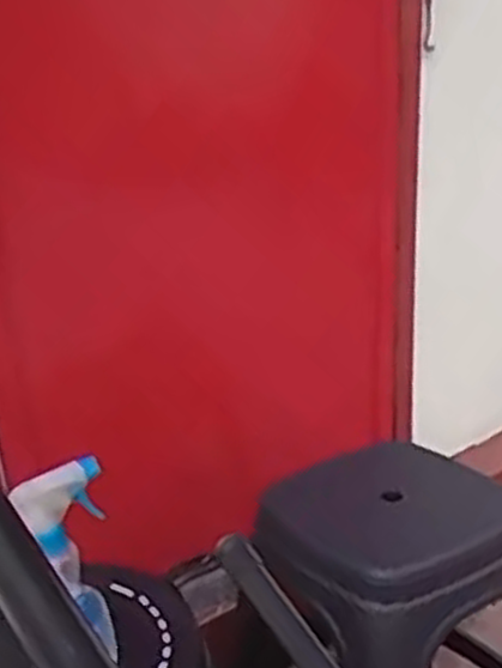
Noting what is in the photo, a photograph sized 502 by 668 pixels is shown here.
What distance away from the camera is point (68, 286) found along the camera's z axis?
1286 millimetres

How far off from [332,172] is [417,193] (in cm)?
14.9

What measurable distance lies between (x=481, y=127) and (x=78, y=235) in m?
0.84

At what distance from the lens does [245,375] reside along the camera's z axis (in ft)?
5.11

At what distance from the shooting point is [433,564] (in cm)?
103.4

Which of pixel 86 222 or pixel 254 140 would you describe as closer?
pixel 86 222

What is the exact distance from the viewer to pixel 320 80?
163.3cm

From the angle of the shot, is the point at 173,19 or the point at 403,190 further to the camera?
the point at 403,190

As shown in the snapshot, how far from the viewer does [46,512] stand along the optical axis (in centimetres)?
71.2

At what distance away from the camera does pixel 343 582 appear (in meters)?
1.04

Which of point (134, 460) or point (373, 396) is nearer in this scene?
point (134, 460)

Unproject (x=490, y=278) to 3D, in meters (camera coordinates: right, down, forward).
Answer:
(0.460, -0.105, 1.827)

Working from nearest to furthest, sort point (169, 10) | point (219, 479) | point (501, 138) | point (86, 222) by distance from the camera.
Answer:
point (86, 222) → point (169, 10) → point (219, 479) → point (501, 138)

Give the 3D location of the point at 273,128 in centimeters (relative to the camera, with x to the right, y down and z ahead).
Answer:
(3.8, -32.4, 156.5)

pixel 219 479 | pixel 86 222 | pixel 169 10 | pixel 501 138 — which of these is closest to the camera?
pixel 86 222

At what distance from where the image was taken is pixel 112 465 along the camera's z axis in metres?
1.44

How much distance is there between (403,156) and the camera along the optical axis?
1.59m

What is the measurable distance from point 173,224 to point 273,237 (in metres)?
0.21

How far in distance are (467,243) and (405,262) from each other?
0.17 metres

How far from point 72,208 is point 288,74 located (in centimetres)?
51.1

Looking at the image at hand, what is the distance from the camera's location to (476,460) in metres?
1.83

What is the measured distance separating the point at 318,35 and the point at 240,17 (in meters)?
0.17

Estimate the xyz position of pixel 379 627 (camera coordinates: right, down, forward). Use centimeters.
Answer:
(14.2, 32.5, 101.0)
